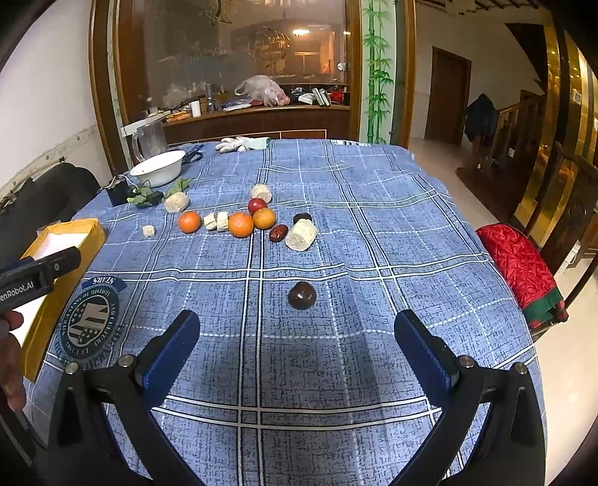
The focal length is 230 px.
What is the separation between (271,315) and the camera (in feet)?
0.713

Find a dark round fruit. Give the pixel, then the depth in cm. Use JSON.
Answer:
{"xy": [302, 295], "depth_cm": 21.6}

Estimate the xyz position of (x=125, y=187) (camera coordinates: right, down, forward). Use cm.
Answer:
(-39.4, -13.8, 41.2)

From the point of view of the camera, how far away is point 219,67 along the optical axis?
85.5 centimetres

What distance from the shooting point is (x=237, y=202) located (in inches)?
15.19

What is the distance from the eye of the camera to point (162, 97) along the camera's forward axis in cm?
97.7

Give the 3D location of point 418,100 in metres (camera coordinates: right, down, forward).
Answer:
(2.221, -2.655, 3.133)

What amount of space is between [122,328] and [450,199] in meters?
0.548

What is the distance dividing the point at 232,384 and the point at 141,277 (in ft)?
0.637

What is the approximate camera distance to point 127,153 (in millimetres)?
1152

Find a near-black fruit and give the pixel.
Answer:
(302, 216)

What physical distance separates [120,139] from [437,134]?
15.743ft

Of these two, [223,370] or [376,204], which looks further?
[376,204]

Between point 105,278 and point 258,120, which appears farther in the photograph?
point 258,120

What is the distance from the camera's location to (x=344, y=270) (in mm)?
250

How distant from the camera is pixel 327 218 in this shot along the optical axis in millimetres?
335

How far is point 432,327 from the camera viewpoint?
191 mm

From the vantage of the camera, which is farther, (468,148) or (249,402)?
(468,148)

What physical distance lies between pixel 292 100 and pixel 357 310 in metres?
0.986
